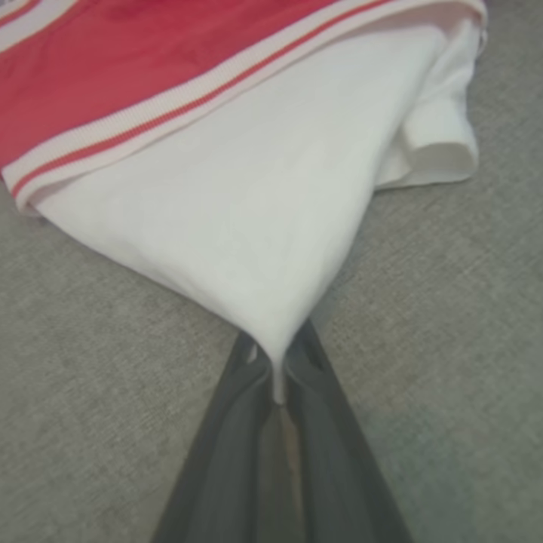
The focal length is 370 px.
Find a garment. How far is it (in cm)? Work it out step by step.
Pixel: (198, 127)
Endpoints: (4, 180), (455, 180)
Apparent size = 455 - 4 = 451 px
True size ≈ 13.1 cm
Distance = focal length * true size / apparent size = 370 * 13.1 / 451 = 10.7 cm
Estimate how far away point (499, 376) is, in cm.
9.0
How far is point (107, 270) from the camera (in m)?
0.104
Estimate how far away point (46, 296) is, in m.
0.103
